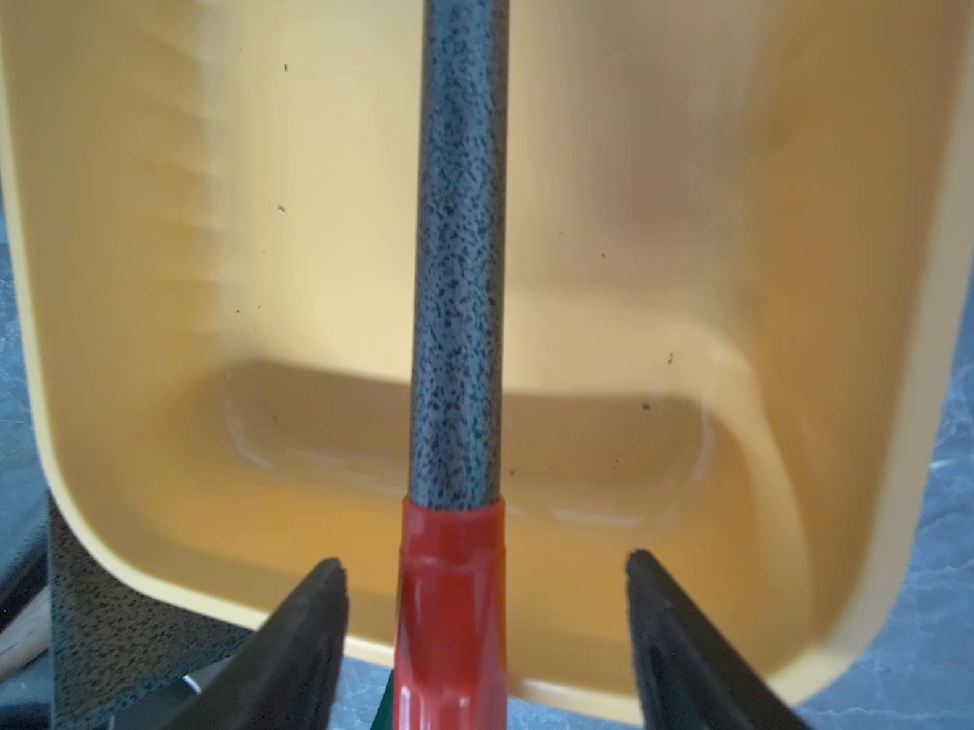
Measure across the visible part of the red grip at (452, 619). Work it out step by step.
Real size ~ 2.0 cm
Edges: (398, 619), (504, 619)
Size in the image = 504 - 398 = 106 px
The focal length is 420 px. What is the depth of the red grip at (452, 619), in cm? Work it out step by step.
Distance = focal length * real size / size in the image = 420 * 2.0 / 106 = 7.9 cm
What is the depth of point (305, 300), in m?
0.188
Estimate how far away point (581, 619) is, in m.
0.119
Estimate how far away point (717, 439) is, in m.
0.155
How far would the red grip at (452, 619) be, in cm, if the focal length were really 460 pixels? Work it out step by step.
Distance = focal length * real size / size in the image = 460 * 2.0 / 106 = 8.7 cm
